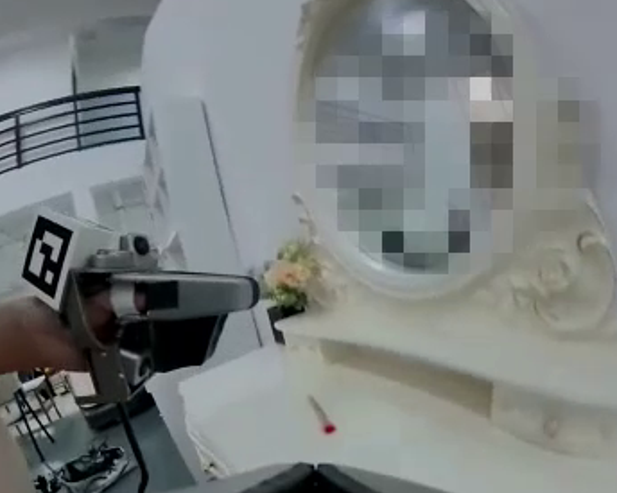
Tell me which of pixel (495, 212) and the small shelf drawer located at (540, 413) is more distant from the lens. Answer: pixel (495, 212)
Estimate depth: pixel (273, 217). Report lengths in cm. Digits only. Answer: 99.0
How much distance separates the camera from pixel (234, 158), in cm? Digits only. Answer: 122.8
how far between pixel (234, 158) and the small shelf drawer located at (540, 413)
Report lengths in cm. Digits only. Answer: 131.4
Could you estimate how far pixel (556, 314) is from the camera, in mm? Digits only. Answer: 305
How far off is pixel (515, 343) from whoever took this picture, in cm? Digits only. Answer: 32.6
